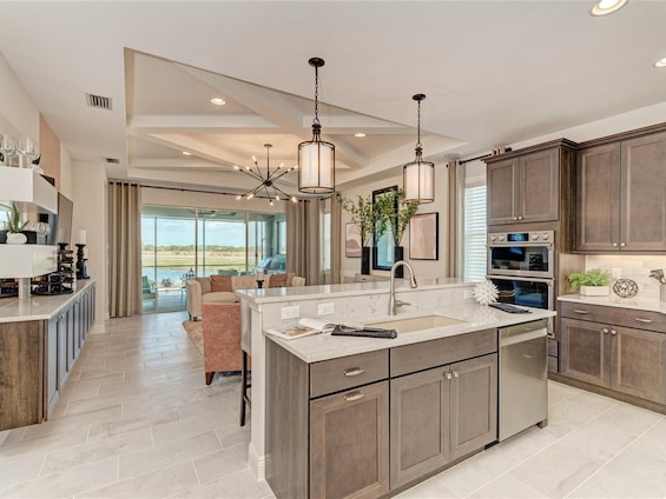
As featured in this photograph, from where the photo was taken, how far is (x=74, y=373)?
401cm

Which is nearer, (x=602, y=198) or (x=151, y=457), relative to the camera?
(x=151, y=457)

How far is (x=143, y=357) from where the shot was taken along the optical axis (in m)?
4.61

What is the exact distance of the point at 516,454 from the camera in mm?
2394

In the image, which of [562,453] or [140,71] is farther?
[140,71]

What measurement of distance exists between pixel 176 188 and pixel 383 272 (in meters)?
4.88

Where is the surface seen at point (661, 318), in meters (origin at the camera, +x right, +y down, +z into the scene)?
(2.78, 0.58, 2.88)

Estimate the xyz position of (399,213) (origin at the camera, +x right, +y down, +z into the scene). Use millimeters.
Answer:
(1070, -578, 5636)

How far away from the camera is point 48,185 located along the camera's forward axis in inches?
123

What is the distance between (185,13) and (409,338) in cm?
230

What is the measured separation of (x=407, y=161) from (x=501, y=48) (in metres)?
3.10

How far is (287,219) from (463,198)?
16.6ft

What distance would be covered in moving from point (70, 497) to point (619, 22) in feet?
14.2

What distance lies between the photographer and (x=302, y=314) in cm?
234

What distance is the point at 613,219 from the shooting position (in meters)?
3.39

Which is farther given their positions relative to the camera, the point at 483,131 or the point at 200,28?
the point at 483,131

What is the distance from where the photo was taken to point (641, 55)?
2.49m

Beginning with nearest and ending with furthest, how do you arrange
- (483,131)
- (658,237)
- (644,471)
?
(644,471), (658,237), (483,131)

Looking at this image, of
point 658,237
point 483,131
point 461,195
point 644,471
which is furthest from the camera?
point 461,195

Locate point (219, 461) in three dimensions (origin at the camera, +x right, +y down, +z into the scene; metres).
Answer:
(-0.75, 1.42, 2.39)

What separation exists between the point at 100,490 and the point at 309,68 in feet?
10.2

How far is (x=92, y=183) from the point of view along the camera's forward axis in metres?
5.75

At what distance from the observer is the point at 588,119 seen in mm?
3677
